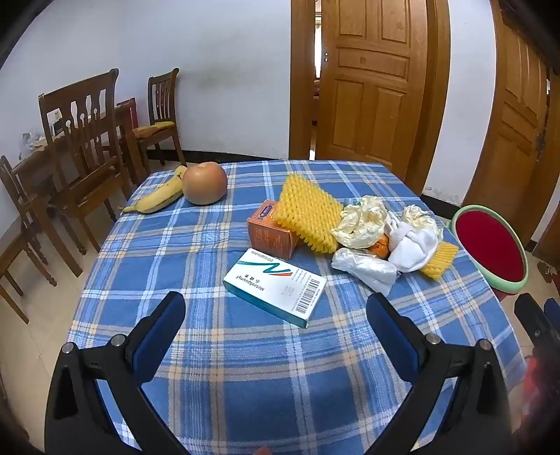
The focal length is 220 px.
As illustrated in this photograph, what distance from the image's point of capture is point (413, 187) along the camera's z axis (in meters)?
1.241

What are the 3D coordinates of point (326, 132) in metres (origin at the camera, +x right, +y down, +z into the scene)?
(0.399, -0.806, 1.600)

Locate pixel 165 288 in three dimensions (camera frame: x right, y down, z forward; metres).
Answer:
(-0.124, 0.063, 0.209)

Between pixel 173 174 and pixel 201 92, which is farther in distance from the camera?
pixel 201 92

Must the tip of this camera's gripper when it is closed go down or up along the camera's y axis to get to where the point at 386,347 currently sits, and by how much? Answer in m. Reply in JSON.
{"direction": "down", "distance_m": 0.019}

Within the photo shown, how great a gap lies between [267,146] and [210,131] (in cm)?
51.5

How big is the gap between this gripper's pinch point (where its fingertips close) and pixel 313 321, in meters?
0.082

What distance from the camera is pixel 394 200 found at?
13.83 inches

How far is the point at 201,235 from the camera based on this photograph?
0.274 metres

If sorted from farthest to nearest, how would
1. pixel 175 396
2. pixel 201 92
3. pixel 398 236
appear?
1. pixel 201 92
2. pixel 398 236
3. pixel 175 396

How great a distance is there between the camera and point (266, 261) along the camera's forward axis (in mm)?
218

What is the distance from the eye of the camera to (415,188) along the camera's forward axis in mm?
1237

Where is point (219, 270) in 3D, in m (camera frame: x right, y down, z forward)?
(-0.064, 0.044, 0.231)

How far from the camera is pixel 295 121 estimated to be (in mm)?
1305

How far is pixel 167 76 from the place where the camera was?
1.253m

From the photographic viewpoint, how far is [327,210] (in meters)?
0.242

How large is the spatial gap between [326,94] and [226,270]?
5.478 ft

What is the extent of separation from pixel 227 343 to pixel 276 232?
12.1 cm

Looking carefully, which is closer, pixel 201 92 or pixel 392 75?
pixel 392 75

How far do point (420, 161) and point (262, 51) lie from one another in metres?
1.254

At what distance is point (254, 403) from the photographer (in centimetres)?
12.9

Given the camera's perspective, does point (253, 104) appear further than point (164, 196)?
Yes

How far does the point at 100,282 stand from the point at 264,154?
151.7 cm

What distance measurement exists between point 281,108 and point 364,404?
59.46 inches

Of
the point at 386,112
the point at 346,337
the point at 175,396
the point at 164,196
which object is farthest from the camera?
the point at 386,112

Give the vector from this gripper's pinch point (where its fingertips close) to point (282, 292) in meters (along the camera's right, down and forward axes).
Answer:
(0.005, 0.021, 0.060)

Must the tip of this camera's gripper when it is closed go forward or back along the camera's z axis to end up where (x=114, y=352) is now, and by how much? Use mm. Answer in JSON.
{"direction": "back", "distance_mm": 78}
